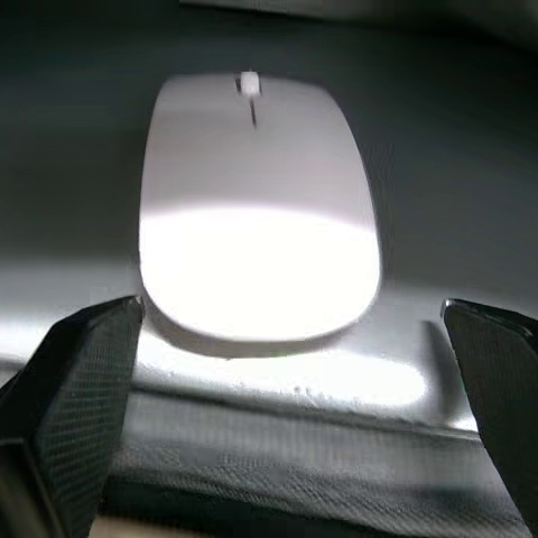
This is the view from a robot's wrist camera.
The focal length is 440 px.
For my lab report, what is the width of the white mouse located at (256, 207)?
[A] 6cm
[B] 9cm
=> [A]
